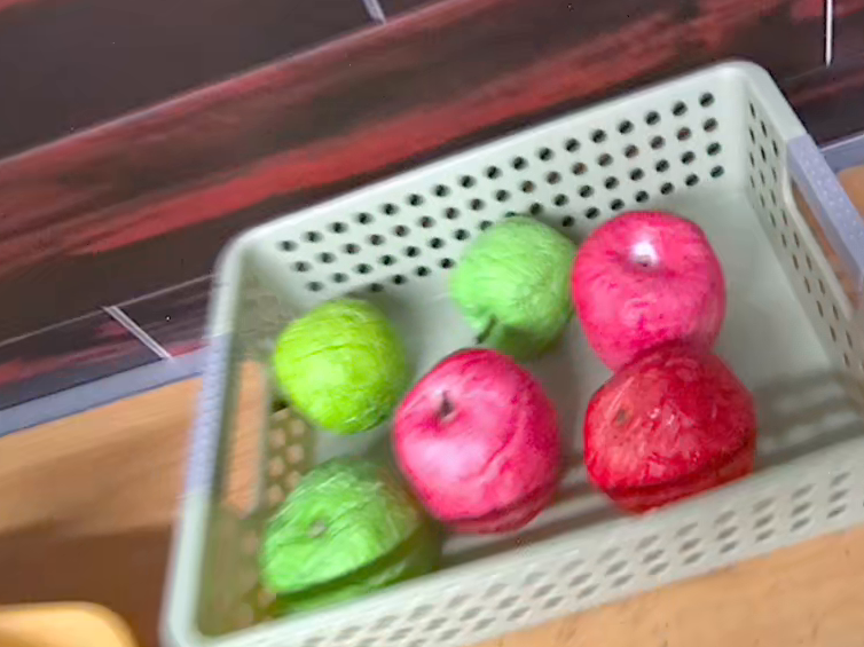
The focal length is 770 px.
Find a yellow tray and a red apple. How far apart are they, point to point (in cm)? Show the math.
Yellow tray: at (63, 641), depth ~ 32.8 cm
Red apple: at (476, 418), depth ~ 31.7 cm
Gap in the image plane ~ 20.0 cm
Depth gap = 32.8 - 31.7 = 1.1 cm
Total distance = sqrt(gap in the image plane**2 + depth gap**2) = sqrt(20.0**2 + 1.1**2) = 20.0 cm
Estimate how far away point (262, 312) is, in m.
0.405
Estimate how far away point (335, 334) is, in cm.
37.7
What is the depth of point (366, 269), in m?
0.440
